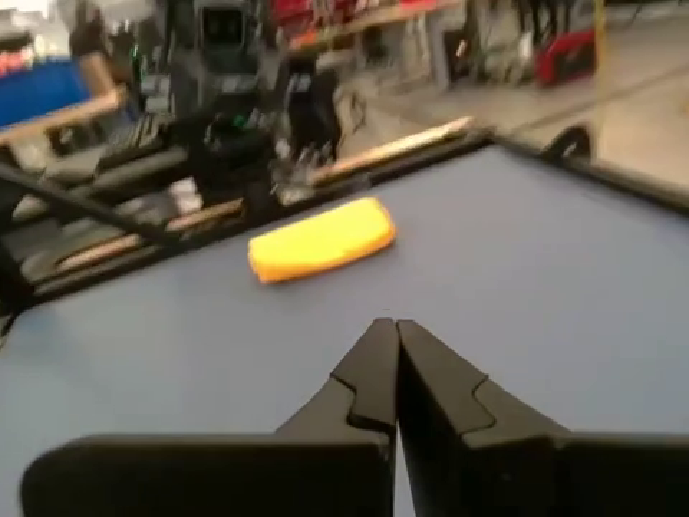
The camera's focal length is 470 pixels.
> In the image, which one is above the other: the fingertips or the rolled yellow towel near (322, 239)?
the rolled yellow towel near (322, 239)
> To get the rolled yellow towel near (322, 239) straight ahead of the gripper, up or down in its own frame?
down
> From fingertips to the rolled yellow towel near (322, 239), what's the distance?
45.0 cm
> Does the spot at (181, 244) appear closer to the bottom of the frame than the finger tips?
no
